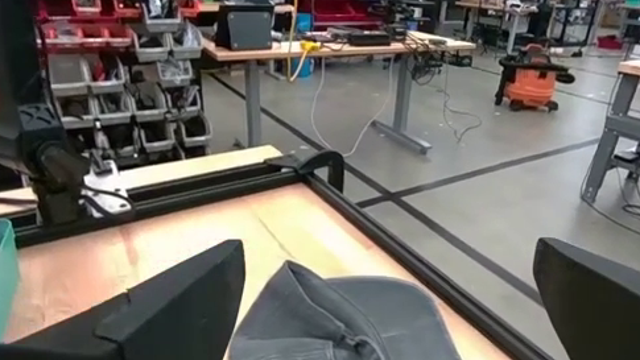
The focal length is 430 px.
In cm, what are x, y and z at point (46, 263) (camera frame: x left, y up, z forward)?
(34.5, -10.5, 55.6)

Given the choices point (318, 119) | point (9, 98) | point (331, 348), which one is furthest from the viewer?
point (318, 119)

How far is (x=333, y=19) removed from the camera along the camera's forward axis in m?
4.91

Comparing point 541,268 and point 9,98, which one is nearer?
point 541,268

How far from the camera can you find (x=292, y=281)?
436 millimetres

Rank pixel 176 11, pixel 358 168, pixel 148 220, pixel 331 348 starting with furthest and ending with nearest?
1. pixel 358 168
2. pixel 176 11
3. pixel 148 220
4. pixel 331 348

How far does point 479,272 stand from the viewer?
74.12 inches

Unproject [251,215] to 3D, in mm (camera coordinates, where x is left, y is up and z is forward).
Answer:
(104, -55, 659)

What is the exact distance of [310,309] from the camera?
42.5cm

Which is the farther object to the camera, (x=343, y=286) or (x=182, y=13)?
(x=182, y=13)

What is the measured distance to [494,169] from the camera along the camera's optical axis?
2.87 meters

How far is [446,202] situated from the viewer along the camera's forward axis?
2.45 meters

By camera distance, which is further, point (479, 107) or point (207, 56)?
point (479, 107)

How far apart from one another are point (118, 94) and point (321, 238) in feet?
5.90

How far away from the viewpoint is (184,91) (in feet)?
7.28

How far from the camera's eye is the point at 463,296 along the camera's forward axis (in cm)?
47.5

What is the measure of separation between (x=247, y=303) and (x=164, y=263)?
0.458 ft

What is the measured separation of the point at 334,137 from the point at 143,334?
3262mm

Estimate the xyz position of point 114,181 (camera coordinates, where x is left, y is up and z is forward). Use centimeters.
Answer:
(32.4, -0.2, 69.1)

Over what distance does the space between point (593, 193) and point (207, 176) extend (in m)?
2.56

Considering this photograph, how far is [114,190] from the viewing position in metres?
0.67

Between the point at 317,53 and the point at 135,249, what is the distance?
6.510 feet

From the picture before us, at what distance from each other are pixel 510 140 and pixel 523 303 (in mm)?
1977
